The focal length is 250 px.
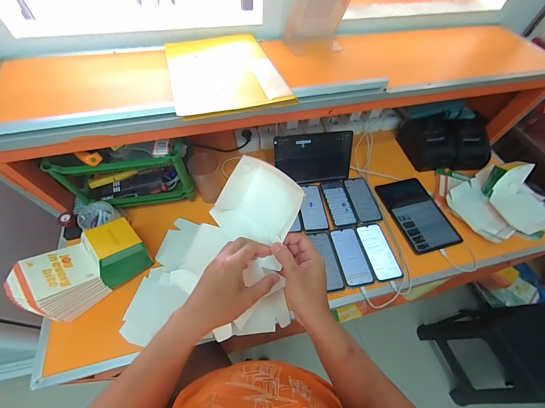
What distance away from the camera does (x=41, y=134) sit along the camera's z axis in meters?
0.496

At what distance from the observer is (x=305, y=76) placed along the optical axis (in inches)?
27.14

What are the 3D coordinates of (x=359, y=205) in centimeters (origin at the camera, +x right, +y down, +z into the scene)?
(27.4, 0.6, 79.7)

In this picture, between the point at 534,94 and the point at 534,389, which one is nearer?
the point at 534,94

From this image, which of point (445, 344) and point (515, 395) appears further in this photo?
point (445, 344)

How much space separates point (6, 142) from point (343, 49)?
824 mm

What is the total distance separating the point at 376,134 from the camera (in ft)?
3.409

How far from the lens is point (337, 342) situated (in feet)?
1.086

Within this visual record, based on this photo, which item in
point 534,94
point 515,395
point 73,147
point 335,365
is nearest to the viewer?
point 335,365

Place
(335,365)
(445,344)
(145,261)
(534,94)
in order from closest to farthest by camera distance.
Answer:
(335,365) < (145,261) < (534,94) < (445,344)

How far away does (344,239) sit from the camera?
0.731 meters

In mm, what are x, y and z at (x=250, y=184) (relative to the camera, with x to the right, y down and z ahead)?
(-38, -34, 428)

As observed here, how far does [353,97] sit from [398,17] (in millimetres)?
415

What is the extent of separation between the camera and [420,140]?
2.903ft

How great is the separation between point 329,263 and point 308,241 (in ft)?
1.160

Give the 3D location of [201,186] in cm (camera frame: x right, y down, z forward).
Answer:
(-19.9, -4.9, 70.8)

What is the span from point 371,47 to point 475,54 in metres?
0.326

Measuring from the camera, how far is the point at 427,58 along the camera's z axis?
2.274 ft

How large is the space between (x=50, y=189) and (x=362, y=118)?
996mm

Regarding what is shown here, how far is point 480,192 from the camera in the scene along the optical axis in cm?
80.1

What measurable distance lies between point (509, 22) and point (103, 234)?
1.381m

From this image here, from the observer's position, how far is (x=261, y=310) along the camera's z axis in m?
0.594

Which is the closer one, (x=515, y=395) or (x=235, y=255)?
(x=235, y=255)
